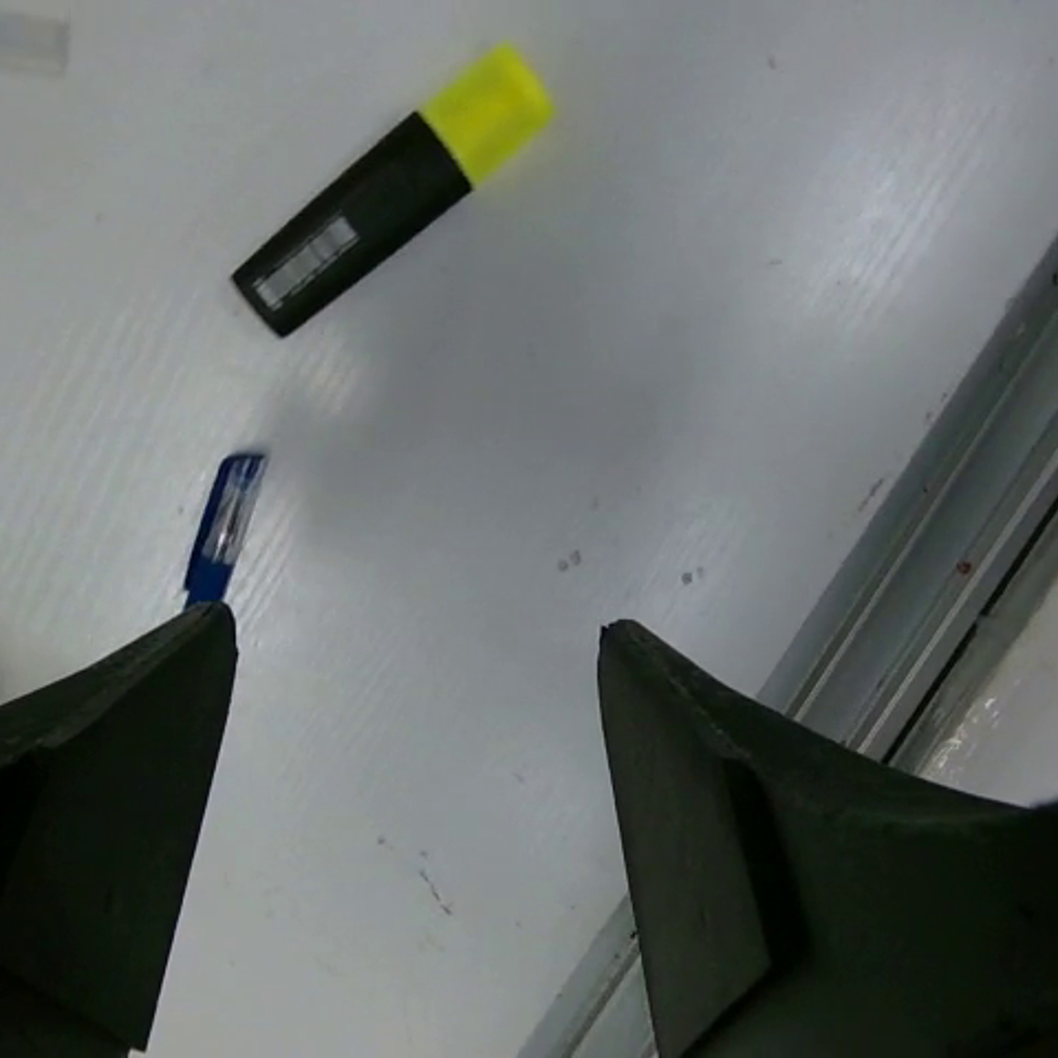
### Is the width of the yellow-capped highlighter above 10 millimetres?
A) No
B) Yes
B

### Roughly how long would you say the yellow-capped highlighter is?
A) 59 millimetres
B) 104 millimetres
B

